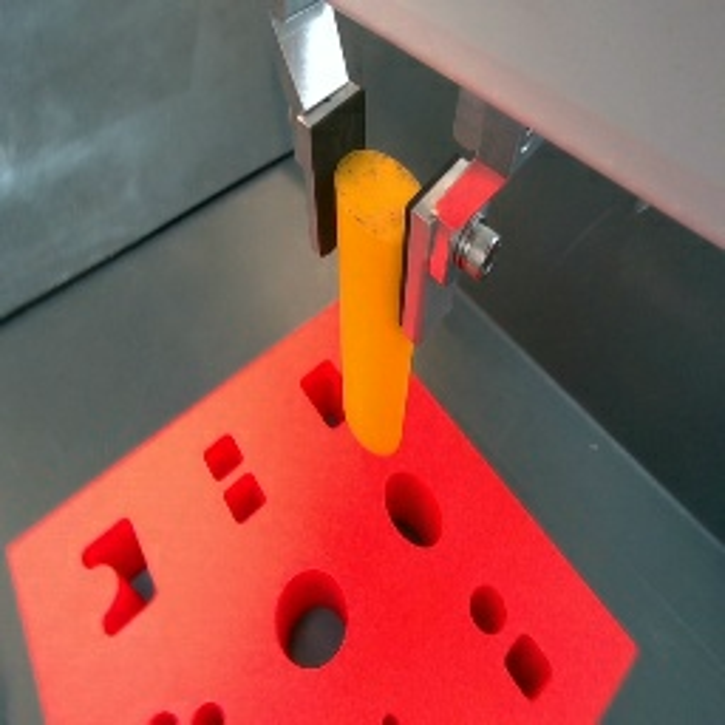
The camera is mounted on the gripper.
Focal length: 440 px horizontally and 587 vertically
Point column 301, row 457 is 5 centimeters above the table.
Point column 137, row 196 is 2 centimeters above the table.
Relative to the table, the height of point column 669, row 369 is 6 centimeters.
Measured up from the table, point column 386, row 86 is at 8 centimeters.
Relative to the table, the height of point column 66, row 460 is 0 centimeters.
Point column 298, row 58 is 22 centimeters above the table.
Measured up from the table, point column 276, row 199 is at 0 centimeters.
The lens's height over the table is 28 centimeters.
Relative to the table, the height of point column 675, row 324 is 8 centimeters.
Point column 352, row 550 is 5 centimeters above the table.
